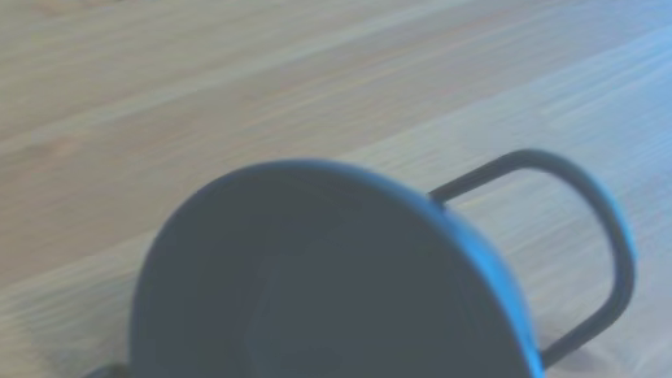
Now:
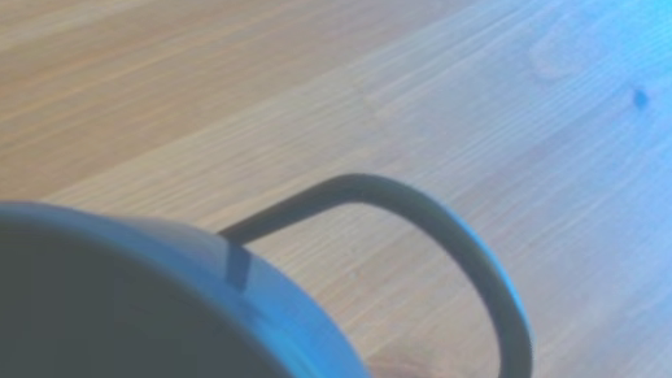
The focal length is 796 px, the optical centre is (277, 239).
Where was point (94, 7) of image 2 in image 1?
[327, 36]
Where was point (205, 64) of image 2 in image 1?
[408, 81]
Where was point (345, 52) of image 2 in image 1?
[524, 75]
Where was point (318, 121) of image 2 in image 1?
[496, 130]
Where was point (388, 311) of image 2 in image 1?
[543, 288]
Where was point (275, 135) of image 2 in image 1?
[460, 140]
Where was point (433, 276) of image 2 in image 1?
[586, 264]
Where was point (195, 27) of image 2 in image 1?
[402, 53]
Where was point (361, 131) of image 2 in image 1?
[532, 141]
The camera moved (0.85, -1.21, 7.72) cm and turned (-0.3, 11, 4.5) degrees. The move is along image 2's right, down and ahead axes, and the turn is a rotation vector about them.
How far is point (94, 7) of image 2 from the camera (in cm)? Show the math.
In image 1: (327, 36)
Lens distortion: small
Without the rotation = (327, 36) rotated by (0.3, -11, -4.5) degrees = (157, 33)
Disparity in x = 157 - 94 = 63 px
Pixels from centre = 157 - 277 = -120 px
Depth = (focal length · move right - pixels from centre · move ahead) / disparity = (796 · 0.85 - (-120) · 7.72) / 63 = (676.6 - (-926.4)) / 63 = 1603 / 63 = 25.4 cm
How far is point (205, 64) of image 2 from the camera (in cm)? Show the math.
In image 1: (408, 81)
Lens distortion: small
Without the rotation = (408, 81) rotated by (0.3, -11, -4.5) degrees = (241, 75)
Disparity in x = 241 - 205 = 36 px
Pixels from centre = 241 - 277 = -36 px
Depth = (focal length · move right - pixels from centre · move ahead) / disparity = (796 · 0.85 - (-36) · 7.72) / 36 = (676.6 - (-277.92)) / 36 = 954.52 / 36 = 26.5 cm
